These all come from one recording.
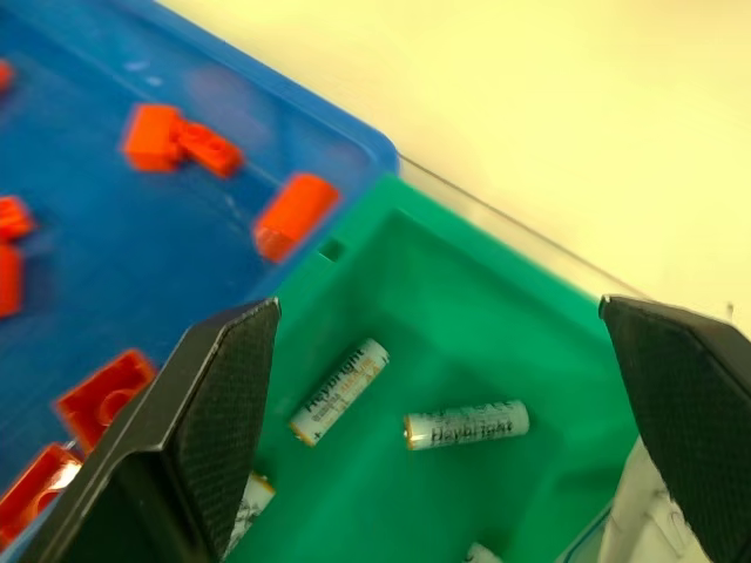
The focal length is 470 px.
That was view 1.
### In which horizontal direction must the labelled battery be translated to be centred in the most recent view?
right

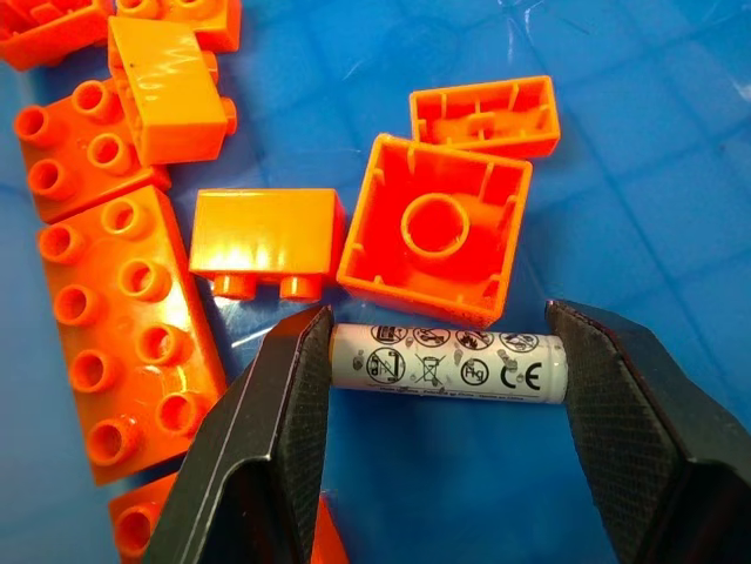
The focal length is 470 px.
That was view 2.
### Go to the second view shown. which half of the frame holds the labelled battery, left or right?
right

